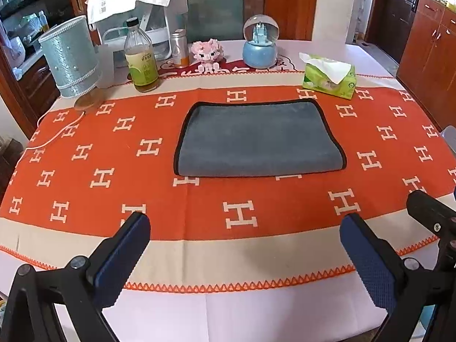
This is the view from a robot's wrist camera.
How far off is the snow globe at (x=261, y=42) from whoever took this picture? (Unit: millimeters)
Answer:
Roughly 576 millimeters from the viewpoint.
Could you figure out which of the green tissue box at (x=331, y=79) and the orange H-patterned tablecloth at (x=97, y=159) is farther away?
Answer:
I think the green tissue box.
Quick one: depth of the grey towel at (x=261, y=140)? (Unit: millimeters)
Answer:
Roughly 422 millimeters.
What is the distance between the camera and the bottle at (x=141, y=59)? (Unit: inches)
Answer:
Close to 18.9 inches.
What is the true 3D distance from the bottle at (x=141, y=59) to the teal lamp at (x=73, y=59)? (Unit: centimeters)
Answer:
17.5 centimeters or so.
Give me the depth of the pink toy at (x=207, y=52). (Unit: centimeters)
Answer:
Its depth is about 58.2 centimeters.
